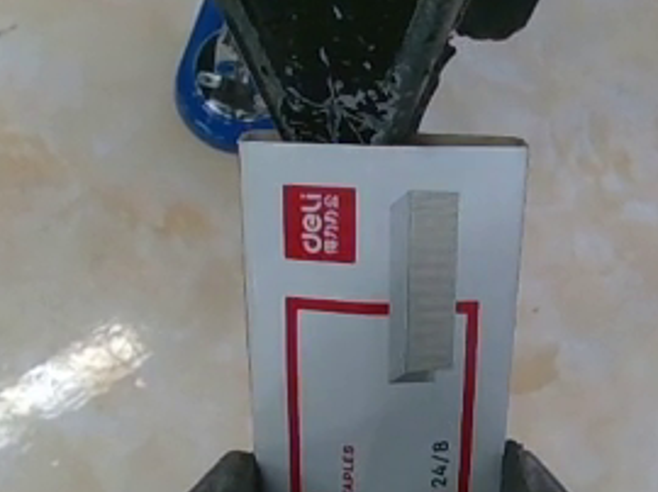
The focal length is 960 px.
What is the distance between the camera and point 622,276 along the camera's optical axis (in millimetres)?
300

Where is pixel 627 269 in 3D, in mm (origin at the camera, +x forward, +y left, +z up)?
(300, -96, -7)

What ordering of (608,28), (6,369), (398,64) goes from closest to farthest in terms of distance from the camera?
1. (398,64)
2. (6,369)
3. (608,28)

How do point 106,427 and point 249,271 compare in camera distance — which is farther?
point 106,427

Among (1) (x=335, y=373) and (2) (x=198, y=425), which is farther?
(2) (x=198, y=425)

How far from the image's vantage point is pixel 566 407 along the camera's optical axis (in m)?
0.288

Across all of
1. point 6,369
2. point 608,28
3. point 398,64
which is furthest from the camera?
point 608,28

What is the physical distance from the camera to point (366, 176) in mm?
123

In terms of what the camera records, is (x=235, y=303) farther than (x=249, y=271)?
Yes

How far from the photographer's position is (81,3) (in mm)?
291

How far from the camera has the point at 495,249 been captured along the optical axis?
0.126 meters

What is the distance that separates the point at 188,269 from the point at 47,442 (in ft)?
0.202

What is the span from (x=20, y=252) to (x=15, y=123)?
0.037 m

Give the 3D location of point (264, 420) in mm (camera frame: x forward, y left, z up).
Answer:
(134, 9, -25)

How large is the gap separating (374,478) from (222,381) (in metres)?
0.148

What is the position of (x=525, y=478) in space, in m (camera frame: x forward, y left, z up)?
(0.125, -0.026, -0.031)

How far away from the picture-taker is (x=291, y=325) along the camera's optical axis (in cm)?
12.9

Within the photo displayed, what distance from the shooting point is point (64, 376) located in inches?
10.56

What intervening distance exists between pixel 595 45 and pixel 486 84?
4.2 cm

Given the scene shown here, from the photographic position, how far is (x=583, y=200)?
303 mm

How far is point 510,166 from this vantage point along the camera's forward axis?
124 millimetres

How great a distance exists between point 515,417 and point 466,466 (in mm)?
159

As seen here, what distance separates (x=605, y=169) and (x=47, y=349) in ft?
0.587
